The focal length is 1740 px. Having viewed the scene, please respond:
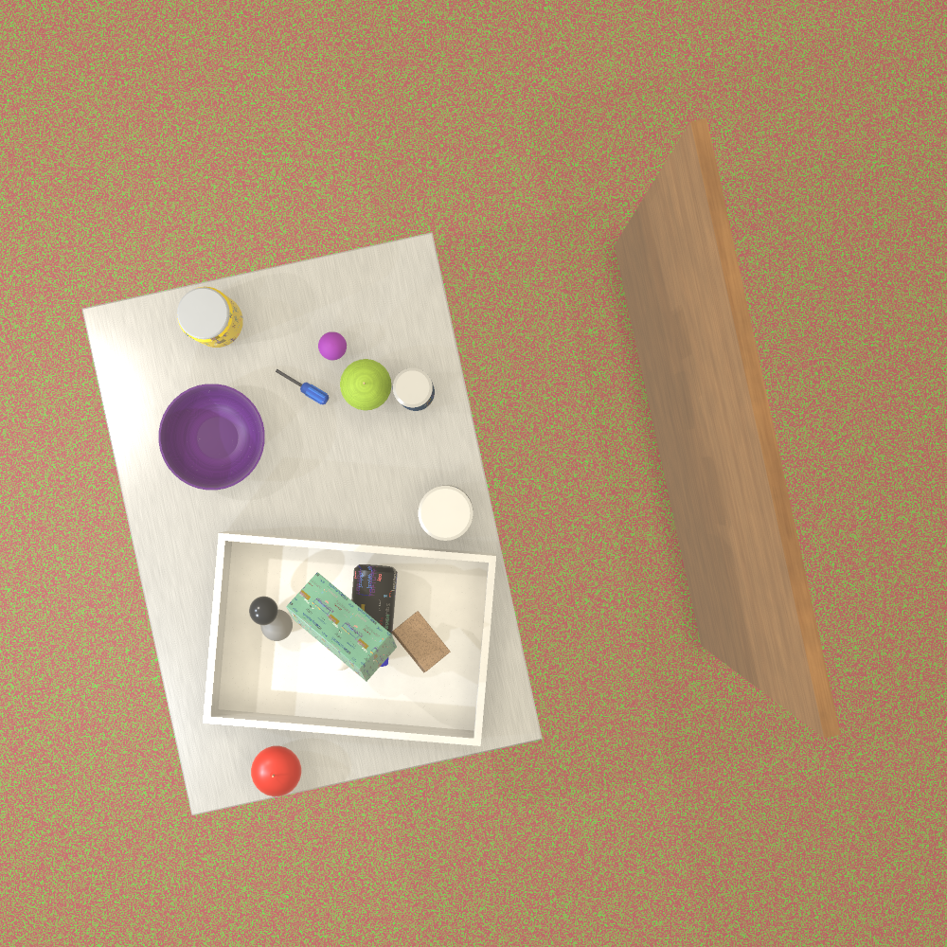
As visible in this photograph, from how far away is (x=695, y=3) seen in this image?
319.5cm

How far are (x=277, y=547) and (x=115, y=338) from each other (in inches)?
14.68

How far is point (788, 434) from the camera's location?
3.195 metres

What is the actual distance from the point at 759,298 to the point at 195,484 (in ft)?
4.110

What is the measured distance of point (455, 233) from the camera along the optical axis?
3.195 meters

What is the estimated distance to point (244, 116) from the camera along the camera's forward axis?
3.195 m

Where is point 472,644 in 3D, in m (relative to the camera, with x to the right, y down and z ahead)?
(-0.002, 0.240, 2.449)

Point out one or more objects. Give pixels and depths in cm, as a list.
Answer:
- box [420, 641]: 238.0 cm
- bowl [211, 437]: 244.8 cm

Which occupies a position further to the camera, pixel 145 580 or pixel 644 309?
pixel 644 309

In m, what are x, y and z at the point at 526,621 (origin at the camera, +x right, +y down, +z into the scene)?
(0.096, 0.271, 3.194)

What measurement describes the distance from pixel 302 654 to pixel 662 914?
3.600 feet

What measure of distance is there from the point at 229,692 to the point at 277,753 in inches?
4.62

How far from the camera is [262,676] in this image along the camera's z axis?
8.035 feet

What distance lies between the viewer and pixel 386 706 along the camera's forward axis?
244.9cm

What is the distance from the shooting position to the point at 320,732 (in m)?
2.377

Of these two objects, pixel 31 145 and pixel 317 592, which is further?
pixel 31 145

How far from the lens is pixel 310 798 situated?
125.76 inches

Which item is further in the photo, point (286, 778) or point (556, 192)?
point (556, 192)
